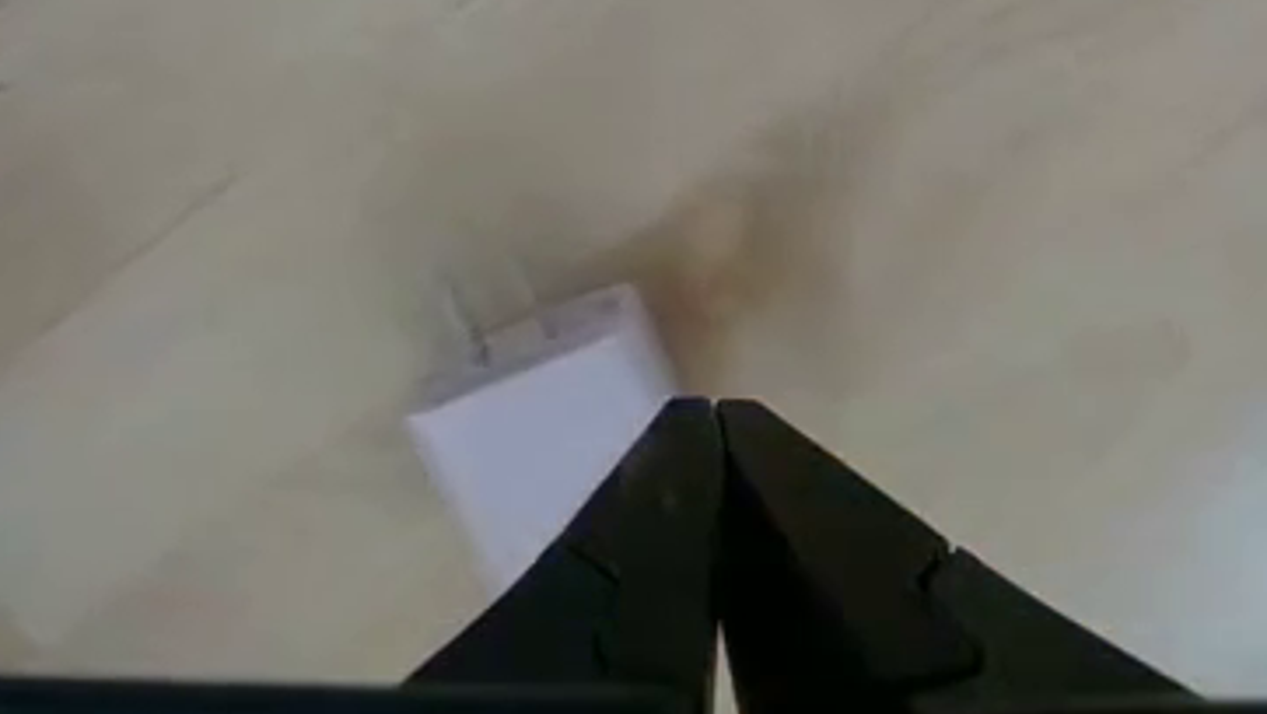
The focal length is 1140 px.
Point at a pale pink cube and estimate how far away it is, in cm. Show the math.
Location: (544, 425)
Edges: (439, 490), (671, 367)
Size in the image = sqrt((671 - 439)^2 + (490 - 367)^2) = 263 px
Actual size ≈ 4.1 cm
Depth = focal length * actual size / size in the image = 1140 * 4.1 / 263 = 17.8 cm
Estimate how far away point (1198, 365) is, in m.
0.203
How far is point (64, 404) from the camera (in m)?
0.197
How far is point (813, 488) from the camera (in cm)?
8.2
